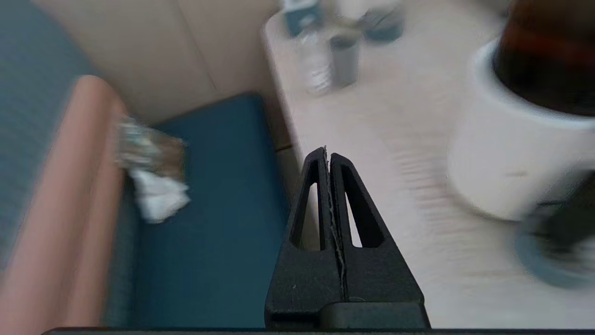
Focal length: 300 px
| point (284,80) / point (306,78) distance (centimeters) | 10.1 |
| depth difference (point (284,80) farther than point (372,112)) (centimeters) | 13.7 |
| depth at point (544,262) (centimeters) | 42.5 |
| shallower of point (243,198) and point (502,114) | point (502,114) |
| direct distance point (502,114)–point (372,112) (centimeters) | 36.4 |
